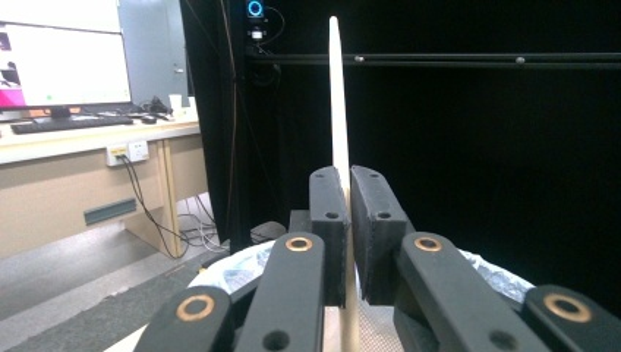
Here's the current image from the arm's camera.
What distance separates the surface at [60, 203] from the surface at [258, 99]? Use a full sentence.
Answer: The distance separating the surface at [60, 203] and the surface at [258, 99] is roughly 0.93 metres.
What distance separates the surface at [183, 239] from the surface at [579, 62]? Use a full sentence.
Answer: The distance separating the surface at [183, 239] and the surface at [579, 62] is roughly 1.98 metres.
What distance separates the surface at [201, 209] from the surface at [459, 134]? Use a full sentence.
Answer: The distance separating the surface at [201, 209] and the surface at [459, 134] is roughly 1.57 metres.
Compute the depth of the surface at [258, 99] in camera coordinates. Use a full sentence.
Answer: The image puts the surface at [258, 99] at a depth of 1.52 metres.
Which is the more distant of the surface at [579, 62] and the surface at [472, 206]? Use a full sentence.
Answer: Of the surface at [579, 62] and the surface at [472, 206], the more remote from the camera is the surface at [472, 206].
how far away is the surface at [201, 209] from the camera in this shot
Use a full sentence.
Answer: The surface at [201, 209] lies at roughly 2.02 metres from the camera.
What's the camera's distance to the surface at [183, 239]? Use a full sentence.
Answer: From the lens, the surface at [183, 239] is about 1.95 metres away.
